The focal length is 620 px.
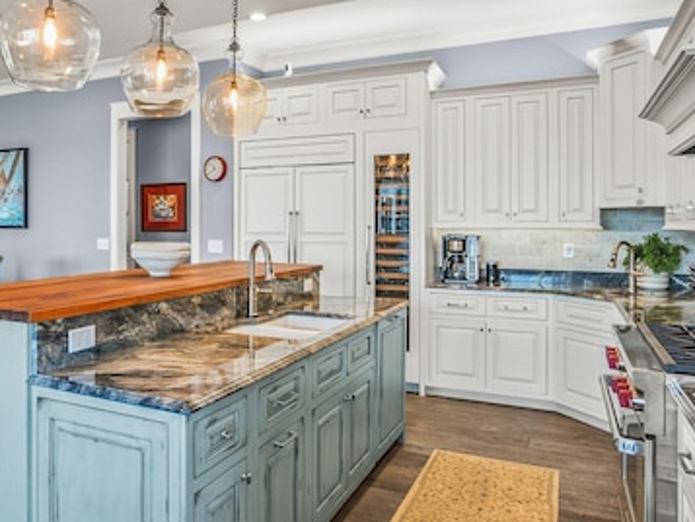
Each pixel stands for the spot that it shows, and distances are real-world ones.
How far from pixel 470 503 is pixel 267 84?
351 cm

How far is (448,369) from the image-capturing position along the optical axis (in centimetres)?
484

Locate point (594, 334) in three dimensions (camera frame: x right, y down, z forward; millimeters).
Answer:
(1545, 453, 4301)

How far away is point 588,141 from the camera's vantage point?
180 inches

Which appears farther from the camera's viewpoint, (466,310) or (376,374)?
(466,310)

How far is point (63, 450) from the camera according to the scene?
69.7 inches

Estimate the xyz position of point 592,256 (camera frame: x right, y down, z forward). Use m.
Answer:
(1.78, -0.05, 4.95)

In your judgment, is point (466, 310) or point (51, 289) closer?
point (51, 289)

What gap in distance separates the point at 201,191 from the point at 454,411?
282 centimetres

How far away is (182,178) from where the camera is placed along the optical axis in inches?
252

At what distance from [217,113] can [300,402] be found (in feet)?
6.04

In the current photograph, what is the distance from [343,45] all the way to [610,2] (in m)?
2.00

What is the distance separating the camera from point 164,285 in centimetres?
251

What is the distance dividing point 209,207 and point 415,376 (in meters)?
2.29

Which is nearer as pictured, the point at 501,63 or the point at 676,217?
the point at 676,217

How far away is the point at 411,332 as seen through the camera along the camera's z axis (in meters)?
4.89

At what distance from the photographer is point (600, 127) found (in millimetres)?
4473

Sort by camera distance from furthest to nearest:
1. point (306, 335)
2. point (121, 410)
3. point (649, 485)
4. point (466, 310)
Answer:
point (466, 310), point (306, 335), point (649, 485), point (121, 410)

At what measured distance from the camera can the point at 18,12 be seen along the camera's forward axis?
213cm

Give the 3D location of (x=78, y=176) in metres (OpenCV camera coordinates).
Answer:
(-2.77, -0.87, 5.97)

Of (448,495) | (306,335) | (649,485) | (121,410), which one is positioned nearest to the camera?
(121,410)

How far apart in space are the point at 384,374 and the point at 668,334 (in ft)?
4.45

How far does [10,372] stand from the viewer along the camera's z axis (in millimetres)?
1813
